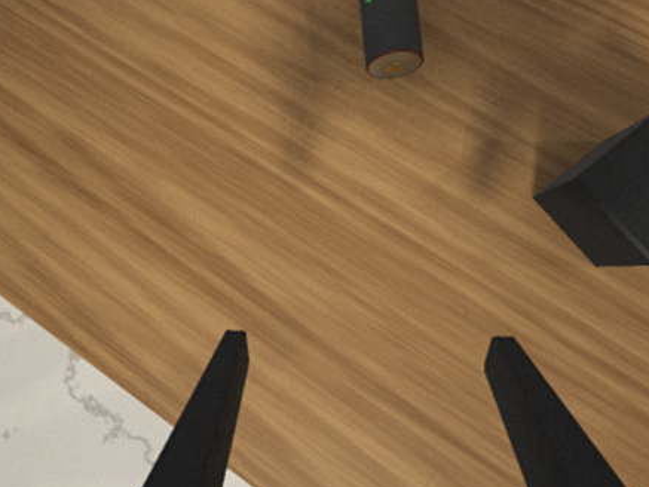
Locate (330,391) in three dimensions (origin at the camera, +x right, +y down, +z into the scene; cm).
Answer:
(0.2, 5.5, 15.6)

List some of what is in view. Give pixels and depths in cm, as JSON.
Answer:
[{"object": "block", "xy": [630, 195], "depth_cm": 11.9}, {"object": "battery", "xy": [389, 12], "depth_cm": 14.1}]

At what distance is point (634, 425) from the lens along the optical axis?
0.473ft

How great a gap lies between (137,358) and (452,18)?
0.599 ft

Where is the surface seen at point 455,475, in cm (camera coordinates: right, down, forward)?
(4.6, 8.2, 14.9)

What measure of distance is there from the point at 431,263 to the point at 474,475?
0.249ft

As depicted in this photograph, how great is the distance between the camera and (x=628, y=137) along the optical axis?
120 mm

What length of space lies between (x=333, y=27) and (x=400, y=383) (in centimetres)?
14.1

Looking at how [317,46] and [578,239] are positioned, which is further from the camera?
[317,46]

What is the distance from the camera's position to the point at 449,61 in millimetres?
159

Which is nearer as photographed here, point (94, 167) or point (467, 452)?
point (467, 452)

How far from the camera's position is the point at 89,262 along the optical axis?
0.169m

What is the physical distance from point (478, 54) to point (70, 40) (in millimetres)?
172

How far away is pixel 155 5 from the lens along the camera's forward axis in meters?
0.174

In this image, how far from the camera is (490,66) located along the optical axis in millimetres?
157

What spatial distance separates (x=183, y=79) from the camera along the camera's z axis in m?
0.170

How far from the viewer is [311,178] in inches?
6.37
